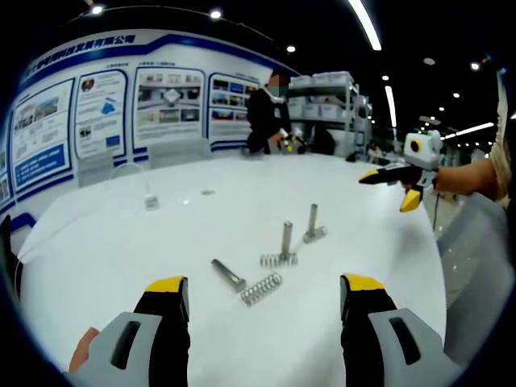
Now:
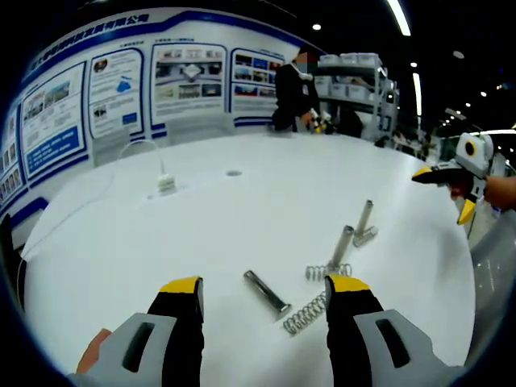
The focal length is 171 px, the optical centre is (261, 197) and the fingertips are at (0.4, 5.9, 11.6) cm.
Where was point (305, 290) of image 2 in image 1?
[259, 272]
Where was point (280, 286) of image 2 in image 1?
[239, 269]
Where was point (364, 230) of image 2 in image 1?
[314, 229]
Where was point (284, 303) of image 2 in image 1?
[240, 279]
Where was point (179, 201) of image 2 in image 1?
[161, 215]
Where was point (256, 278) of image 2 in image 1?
[220, 264]
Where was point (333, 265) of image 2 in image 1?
[283, 254]
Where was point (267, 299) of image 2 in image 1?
[227, 277]
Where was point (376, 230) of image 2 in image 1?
[327, 229]
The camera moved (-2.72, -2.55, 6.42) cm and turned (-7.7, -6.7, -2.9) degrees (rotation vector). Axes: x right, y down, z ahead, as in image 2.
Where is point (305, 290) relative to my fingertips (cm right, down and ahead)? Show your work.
Match in image 1: (259, 272)
Lens distortion: too large to triangulate
Depth ~ 15.2 cm
Right of the camera ~ 4.5 cm
Down from the camera ~ 9.5 cm
Offset = (right, down, depth) - fingertips = (4.5, 9.5, 15.2) - (0.4, 5.9, 11.6) = (4.1, 3.6, 3.6) cm
Between the fingers? no
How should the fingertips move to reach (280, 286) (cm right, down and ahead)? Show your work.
Match in image 1: (239, 269)
Lens distortion: small
Corrected for the turn = (239, 269) rotated by (7.7, 6.7, 2.9) degrees = (257, 242)
Disparity in y = 242 - 286 = -44 px
Pixels from centre = 242 - 197 = 45 px
Depth = (focal length * move down - pixels from centre * move ahead) / disparity = (171 * (-2.55) - 45 * 6.42) / (-44) = (-436.05 - 288.9) / (-44) = -724.95 / (-44) = 16.5 cm
Right of the camera ~ 2.1 cm
Down from the camera ~ 9.5 cm
Offset = (right, down, depth) - fingertips = (2.1, 9.5, 16.5) - (0.4, 5.9, 11.6) = (1.7, 3.6, 4.9) cm
Between the fingers? no
